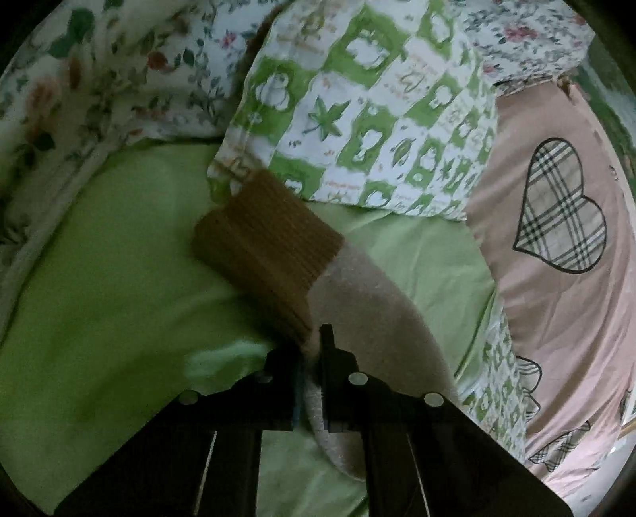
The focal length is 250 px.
Compare the depth of the surface at column 493, row 206 and the green-and-white checked pillow near column 378, row 100; which is closer to the camera?
the green-and-white checked pillow near column 378, row 100
In this picture, how far from the camera is the surface at column 227, row 115? A rough figure will do.
0.12 meters
What depth does the camera see the surface at column 339, row 103 at? A rough figure will do.
0.11 meters
How long would a straight line from the green-and-white checked pillow near column 378, row 100 to the surface at column 227, row 115 be? A rough figure will do.
0.09 meters
What's the camera depth reading for the surface at column 400, row 163? A rough figure will do.
0.17 meters
